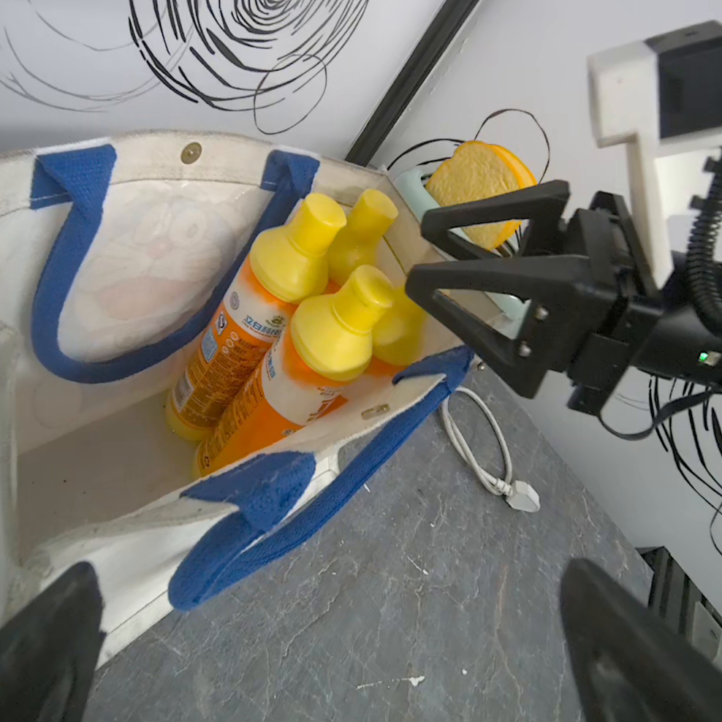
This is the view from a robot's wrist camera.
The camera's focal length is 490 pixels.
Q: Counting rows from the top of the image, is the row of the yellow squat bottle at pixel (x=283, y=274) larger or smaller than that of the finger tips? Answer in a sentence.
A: The row number is smaller for the yellow squat bottle at pixel (x=283, y=274).
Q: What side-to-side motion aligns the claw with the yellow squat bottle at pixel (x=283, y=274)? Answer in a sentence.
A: I'd say 0.028 meters left.
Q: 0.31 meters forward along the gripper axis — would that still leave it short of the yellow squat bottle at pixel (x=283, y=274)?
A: nope
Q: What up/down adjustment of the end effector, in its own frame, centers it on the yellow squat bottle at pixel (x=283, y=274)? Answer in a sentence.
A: You'd move 0.035 meters down.
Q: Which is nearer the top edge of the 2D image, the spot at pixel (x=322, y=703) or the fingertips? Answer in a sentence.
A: The fingertips are closer to the top edge than the spot at pixel (x=322, y=703).
